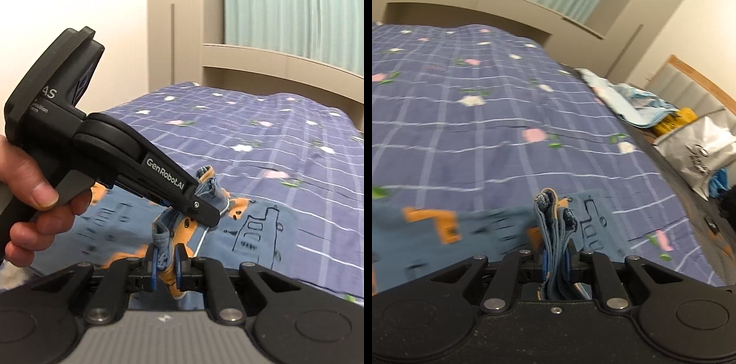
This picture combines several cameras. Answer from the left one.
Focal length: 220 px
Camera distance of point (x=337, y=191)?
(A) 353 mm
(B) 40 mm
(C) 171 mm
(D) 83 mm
(A) 353 mm
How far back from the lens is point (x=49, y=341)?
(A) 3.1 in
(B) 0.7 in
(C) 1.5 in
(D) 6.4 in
(C) 1.5 in
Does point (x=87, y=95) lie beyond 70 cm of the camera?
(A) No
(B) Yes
(B) Yes
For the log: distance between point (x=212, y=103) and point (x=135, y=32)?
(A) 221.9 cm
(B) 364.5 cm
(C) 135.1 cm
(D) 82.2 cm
(C) 135.1 cm
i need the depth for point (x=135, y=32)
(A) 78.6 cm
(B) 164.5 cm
(B) 164.5 cm
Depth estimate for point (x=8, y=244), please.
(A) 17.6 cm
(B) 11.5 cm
(B) 11.5 cm
